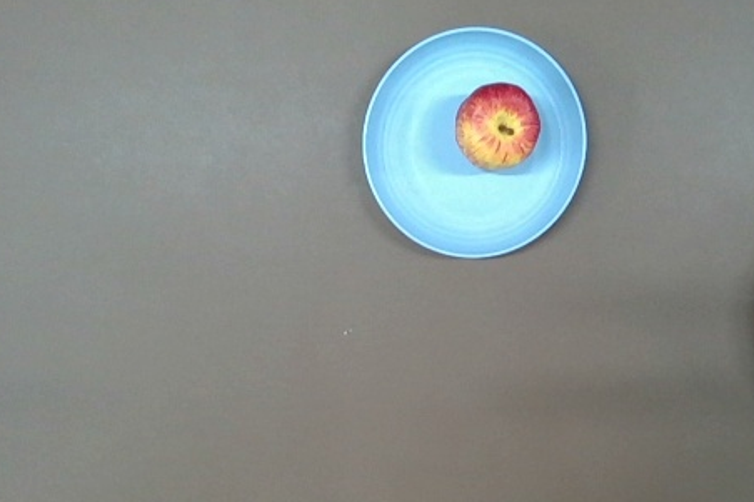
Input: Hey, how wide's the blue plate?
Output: 19.8 centimeters.
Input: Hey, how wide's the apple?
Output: 6.9 centimeters.
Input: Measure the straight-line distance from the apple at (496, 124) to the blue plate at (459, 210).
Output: 9.4 centimeters.
